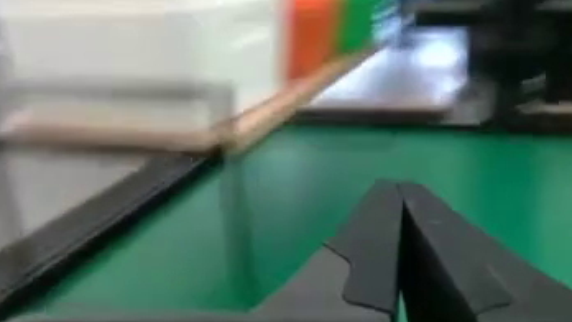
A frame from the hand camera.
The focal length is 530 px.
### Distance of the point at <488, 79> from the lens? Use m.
0.707 m

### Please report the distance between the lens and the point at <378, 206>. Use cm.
9.2 cm

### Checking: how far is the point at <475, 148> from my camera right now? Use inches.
25.7 in

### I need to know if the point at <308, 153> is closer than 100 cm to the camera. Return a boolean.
true

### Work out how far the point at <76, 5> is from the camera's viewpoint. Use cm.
34.0 cm

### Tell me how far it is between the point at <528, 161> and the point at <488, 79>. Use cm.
16.0 cm

